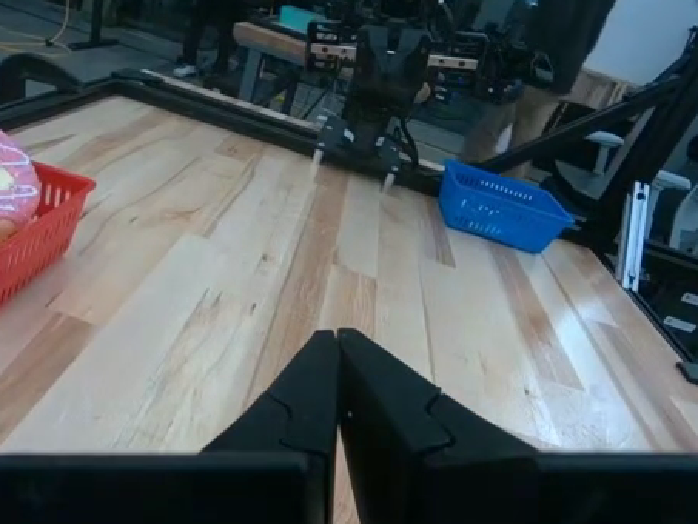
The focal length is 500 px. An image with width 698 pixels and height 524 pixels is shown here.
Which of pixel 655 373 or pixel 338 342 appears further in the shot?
pixel 655 373

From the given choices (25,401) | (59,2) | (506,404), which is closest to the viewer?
(25,401)

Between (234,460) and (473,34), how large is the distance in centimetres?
56.3

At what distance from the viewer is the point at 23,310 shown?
28.4cm

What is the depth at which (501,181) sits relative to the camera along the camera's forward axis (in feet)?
2.337

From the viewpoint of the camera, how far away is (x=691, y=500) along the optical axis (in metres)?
0.039

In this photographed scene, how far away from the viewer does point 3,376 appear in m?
0.241

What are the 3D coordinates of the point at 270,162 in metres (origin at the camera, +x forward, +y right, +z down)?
(0.651, -0.105, -0.131)

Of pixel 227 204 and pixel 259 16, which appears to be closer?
pixel 227 204

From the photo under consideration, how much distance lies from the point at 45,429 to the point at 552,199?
0.619m

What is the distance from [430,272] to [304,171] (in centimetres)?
23.8

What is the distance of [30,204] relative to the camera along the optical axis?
0.284 metres

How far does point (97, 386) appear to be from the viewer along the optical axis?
258 millimetres

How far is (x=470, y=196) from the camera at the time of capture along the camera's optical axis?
62.2 cm

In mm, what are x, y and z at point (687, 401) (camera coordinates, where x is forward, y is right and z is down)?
(465, 292, 121)

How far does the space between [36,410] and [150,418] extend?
0.183 ft

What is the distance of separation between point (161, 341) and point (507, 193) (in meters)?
0.551

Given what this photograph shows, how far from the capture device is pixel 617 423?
399 millimetres

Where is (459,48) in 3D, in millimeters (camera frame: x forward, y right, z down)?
(530, 113, -221)

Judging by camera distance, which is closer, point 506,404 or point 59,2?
point 506,404

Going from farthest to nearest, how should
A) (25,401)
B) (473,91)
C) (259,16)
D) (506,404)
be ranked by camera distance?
(259,16)
(473,91)
(506,404)
(25,401)

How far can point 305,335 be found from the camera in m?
0.361

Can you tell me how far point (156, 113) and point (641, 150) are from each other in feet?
2.163
